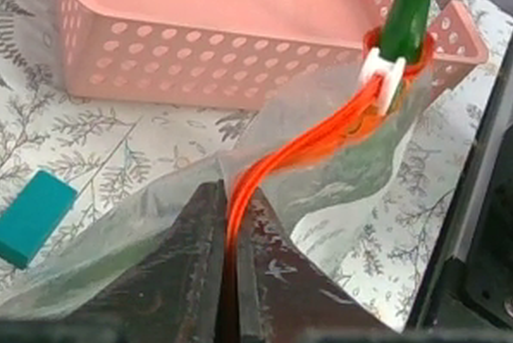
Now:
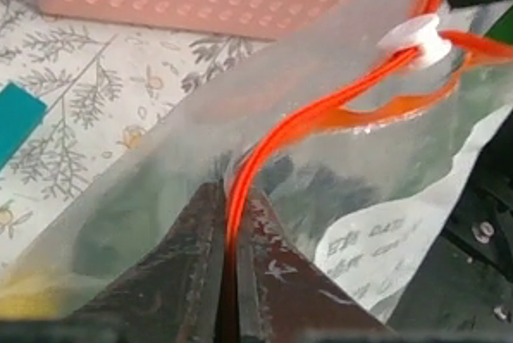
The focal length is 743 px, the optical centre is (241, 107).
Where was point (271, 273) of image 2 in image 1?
on the gripper
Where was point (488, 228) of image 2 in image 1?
out of view
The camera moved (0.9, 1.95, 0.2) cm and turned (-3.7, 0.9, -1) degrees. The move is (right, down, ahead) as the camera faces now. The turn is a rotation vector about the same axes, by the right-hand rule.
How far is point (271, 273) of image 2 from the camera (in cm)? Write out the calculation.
Match in image 1: it moves with the camera, so can't triangulate
Depth: about 9.7 cm
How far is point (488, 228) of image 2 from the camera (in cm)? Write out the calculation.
Match in image 1: out of view, so can't triangulate
Depth: about 48.7 cm
